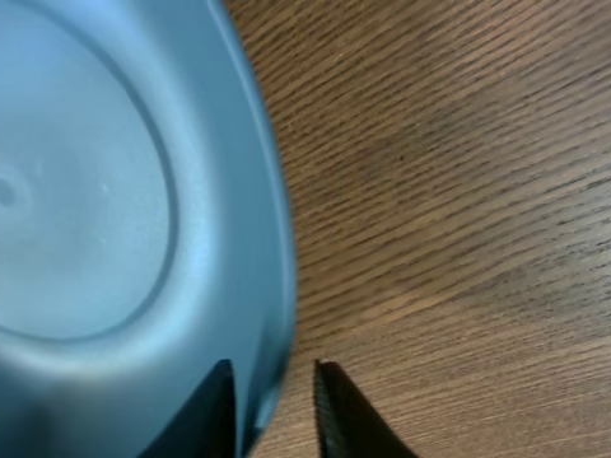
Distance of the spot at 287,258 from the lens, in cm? 12.3
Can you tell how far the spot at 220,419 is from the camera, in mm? 68
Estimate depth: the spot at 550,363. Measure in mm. 130
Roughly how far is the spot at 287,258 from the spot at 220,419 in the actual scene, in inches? 2.3
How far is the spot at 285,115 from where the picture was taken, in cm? 11.3
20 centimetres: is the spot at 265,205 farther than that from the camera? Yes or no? No
